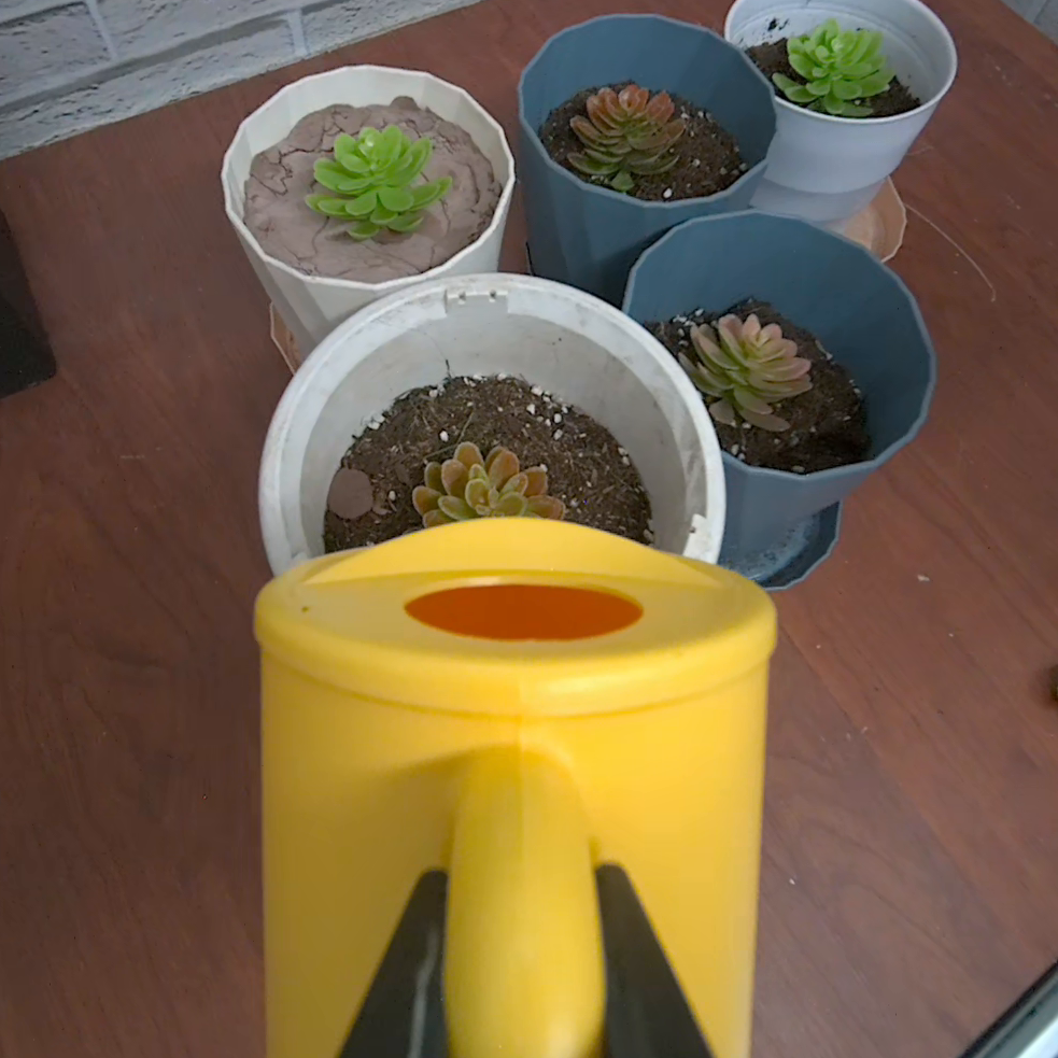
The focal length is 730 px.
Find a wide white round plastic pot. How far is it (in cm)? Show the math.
Position in the image: (315, 300)
Endpoints: (242, 243), (501, 129)
Size in pixels = √((501 − 242)² + (243 − 129)²) = 283 px
Real size ≈ 13.8 cm
Depth = focal length × real size / size in pixels = 730 × 13.8 / 283 = 35.6 cm
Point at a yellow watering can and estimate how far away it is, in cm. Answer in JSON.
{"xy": [509, 672], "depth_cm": 7.5}
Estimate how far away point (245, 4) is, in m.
0.543
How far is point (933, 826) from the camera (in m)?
0.351
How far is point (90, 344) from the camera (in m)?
0.441
